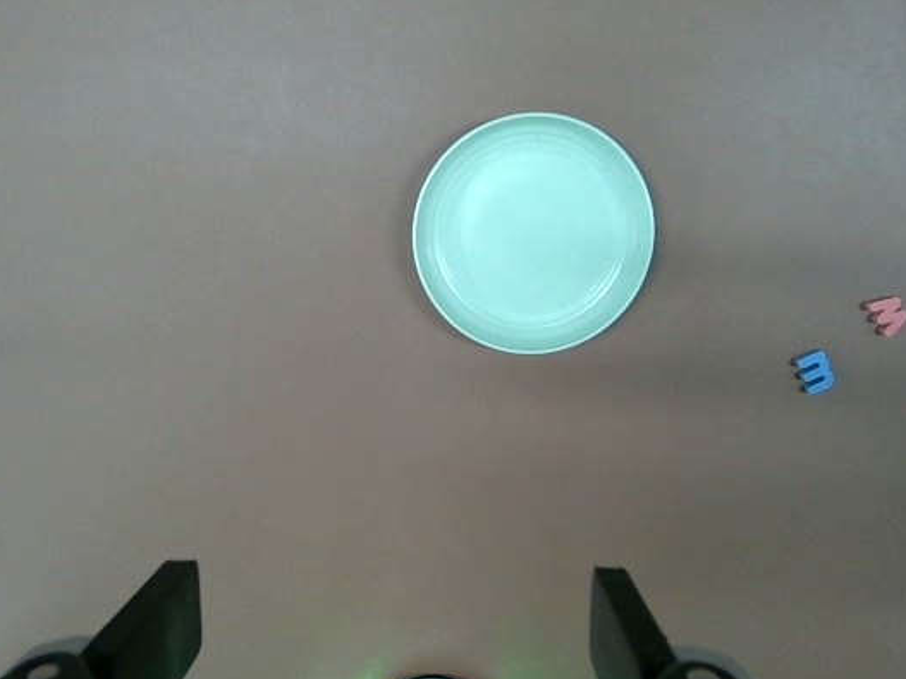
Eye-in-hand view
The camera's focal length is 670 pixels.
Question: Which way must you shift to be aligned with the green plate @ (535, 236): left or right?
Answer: Right.

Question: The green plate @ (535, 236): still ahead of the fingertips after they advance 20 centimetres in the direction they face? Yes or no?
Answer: Yes.

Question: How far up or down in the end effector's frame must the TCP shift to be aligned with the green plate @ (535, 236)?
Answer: Up: 12.1 centimetres.

